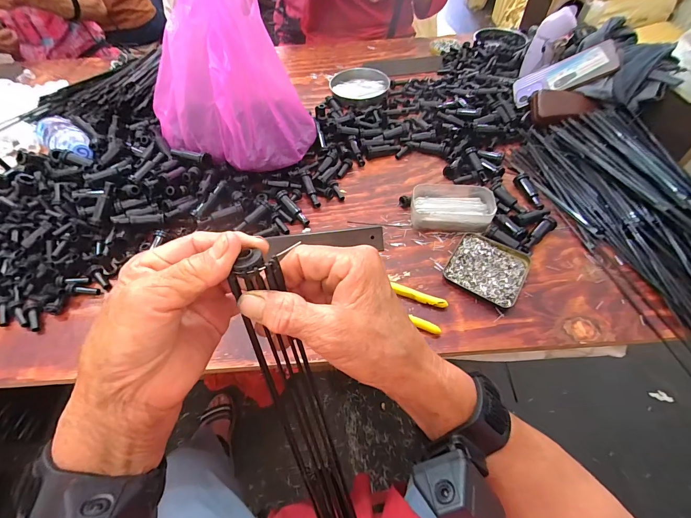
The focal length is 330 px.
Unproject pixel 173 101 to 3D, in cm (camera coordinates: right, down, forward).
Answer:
(-25.8, -23.6, 49.9)

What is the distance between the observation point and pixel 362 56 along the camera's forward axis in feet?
2.736

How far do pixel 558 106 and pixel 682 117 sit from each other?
0.581ft

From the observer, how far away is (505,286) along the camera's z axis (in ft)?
1.429

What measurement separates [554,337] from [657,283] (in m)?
0.157

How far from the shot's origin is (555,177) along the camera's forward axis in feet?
1.767

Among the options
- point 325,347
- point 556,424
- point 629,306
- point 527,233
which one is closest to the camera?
point 325,347

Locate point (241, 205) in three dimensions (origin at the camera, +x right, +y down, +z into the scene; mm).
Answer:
(-154, -79, 489)

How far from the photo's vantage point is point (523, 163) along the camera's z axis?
568 millimetres

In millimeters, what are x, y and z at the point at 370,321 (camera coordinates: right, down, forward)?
(15, 36, 192)

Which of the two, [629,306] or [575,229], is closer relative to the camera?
[629,306]

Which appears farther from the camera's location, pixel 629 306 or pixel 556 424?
pixel 556 424

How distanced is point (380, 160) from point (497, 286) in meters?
0.305

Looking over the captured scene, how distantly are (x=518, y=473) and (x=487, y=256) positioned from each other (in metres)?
0.292

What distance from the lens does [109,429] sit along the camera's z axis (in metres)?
0.181

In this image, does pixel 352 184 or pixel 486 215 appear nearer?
pixel 486 215

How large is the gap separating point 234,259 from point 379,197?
0.385 m

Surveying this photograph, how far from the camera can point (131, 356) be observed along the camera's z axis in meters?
0.174

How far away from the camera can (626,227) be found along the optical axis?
45.7 centimetres

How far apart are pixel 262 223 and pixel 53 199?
32.3 cm

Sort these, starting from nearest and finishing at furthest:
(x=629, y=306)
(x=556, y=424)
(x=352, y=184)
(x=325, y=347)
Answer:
(x=325, y=347) < (x=629, y=306) < (x=352, y=184) < (x=556, y=424)

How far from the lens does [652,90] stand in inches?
20.04

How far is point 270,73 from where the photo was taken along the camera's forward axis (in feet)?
1.578
